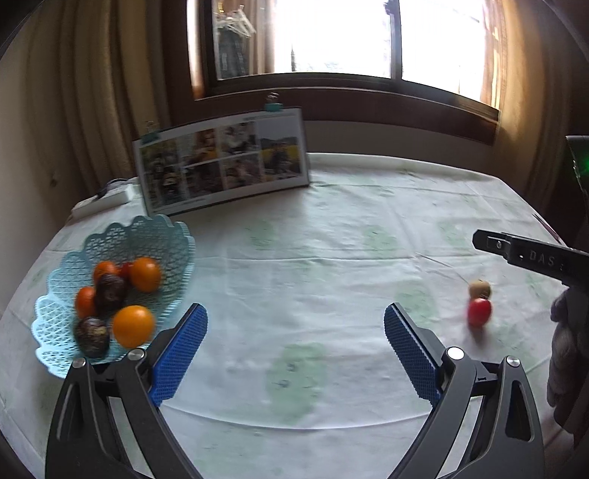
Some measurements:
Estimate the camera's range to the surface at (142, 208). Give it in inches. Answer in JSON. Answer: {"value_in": 15.0}
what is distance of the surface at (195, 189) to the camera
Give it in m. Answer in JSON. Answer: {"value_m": 0.347}
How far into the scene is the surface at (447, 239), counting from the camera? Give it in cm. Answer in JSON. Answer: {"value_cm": 27.2}
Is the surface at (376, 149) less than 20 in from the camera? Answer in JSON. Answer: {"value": false}
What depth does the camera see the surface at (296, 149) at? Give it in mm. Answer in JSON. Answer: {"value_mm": 376}
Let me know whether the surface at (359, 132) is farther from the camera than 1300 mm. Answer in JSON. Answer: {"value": false}
